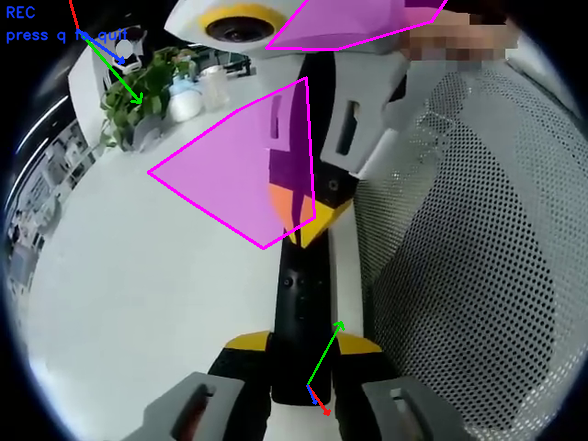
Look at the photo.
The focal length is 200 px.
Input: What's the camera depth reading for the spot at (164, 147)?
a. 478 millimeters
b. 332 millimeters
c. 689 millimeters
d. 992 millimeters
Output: b
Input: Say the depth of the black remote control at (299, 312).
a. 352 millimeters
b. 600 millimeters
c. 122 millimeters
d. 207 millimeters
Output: c
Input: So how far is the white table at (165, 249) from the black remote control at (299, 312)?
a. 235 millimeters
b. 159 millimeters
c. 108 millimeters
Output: b
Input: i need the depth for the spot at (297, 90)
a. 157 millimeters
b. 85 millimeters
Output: b
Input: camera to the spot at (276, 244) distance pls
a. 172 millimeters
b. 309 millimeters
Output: a
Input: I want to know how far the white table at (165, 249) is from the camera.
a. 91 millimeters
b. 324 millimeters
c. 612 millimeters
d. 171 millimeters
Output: d
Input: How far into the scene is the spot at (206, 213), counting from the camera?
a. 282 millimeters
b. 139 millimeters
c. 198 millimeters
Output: c
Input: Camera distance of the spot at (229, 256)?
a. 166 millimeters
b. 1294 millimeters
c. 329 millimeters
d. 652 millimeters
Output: a
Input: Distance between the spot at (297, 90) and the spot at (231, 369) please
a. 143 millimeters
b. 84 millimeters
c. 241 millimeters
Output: a
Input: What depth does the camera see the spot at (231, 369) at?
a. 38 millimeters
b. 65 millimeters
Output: b
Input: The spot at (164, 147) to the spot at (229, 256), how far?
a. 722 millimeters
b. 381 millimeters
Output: b
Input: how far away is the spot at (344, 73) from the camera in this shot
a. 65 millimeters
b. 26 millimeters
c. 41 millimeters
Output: a
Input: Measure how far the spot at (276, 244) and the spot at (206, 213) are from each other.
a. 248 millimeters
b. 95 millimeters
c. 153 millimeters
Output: b
